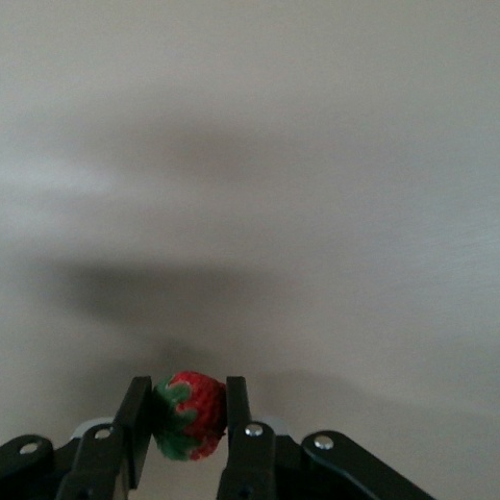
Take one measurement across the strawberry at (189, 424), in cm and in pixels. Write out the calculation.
Real span ≈ 3.1 cm
Endpoints: (189, 371), (189, 459)
Apparent span = 459 − 371 = 88 px
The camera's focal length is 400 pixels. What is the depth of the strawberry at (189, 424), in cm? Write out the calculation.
Depth = focal length × real span ÷ apparent span = 400 × 3.1 ÷ 88 = 14.1 cm
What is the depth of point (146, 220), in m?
0.254
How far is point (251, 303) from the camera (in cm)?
23.6
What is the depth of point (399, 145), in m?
0.219
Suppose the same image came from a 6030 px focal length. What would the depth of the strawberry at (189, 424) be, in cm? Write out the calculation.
Depth = focal length × real span ÷ apparent span = 6030 × 3.1 ÷ 88 = 212.4 cm
